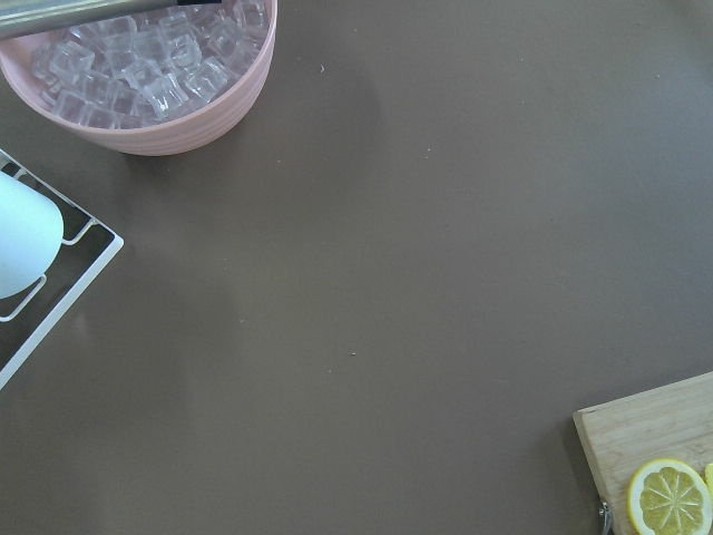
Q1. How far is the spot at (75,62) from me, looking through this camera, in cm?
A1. About 38.6 cm.

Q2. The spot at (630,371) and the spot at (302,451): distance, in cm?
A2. approx 25.4 cm

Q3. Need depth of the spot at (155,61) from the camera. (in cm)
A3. Estimated at 38.8 cm.

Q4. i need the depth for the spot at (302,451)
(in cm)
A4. Estimated at 37.4 cm.

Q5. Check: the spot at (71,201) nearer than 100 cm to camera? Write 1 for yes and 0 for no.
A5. 1

